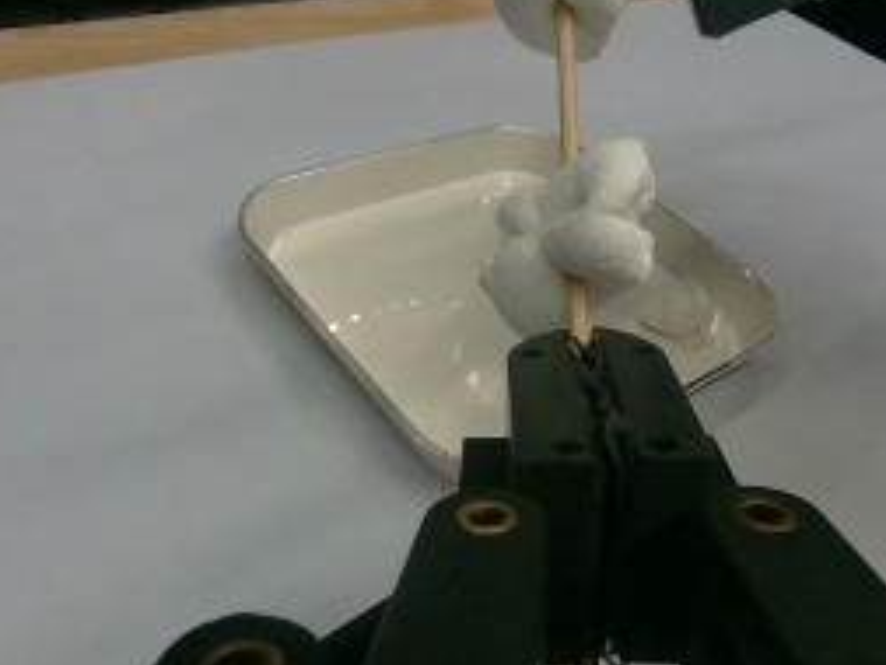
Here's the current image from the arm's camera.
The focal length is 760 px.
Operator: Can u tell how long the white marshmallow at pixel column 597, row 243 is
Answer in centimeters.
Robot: 1.8cm.
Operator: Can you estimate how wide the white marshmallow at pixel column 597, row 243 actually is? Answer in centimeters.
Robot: 1.1cm.
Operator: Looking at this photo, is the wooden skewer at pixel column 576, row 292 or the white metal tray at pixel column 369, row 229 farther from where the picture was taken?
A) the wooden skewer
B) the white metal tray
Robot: B) the white metal tray
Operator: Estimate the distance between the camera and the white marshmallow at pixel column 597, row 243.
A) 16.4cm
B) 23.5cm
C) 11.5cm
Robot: C) 11.5cm
